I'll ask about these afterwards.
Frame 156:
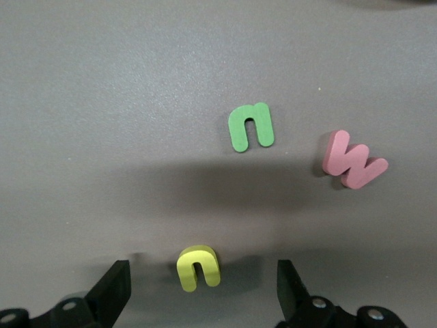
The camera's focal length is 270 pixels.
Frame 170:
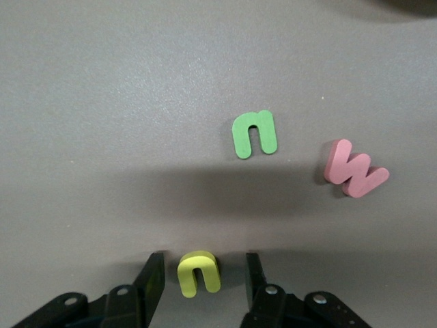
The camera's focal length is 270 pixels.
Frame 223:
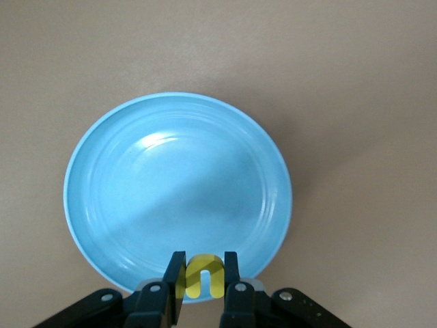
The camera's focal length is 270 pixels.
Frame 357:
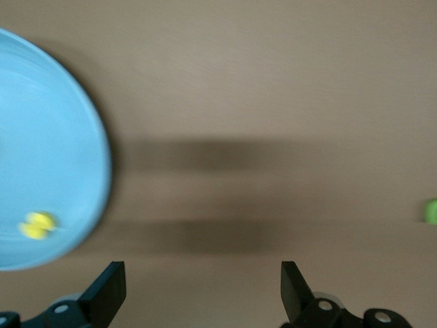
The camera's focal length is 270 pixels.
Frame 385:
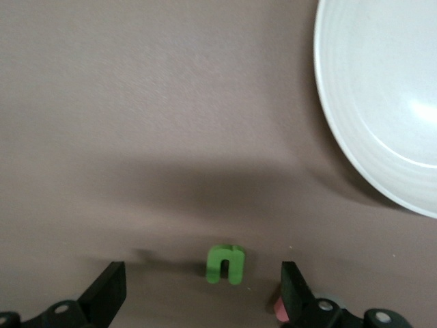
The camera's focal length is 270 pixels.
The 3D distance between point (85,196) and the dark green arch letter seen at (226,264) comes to 4.0 inches.
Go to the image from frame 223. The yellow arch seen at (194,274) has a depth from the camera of 5.9 inches.
